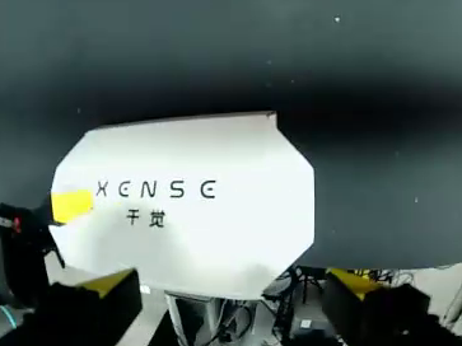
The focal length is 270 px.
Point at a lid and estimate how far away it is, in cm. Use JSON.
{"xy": [186, 204], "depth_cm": 21.5}
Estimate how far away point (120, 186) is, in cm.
23.4
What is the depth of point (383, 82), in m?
0.213
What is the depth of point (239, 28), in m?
0.229
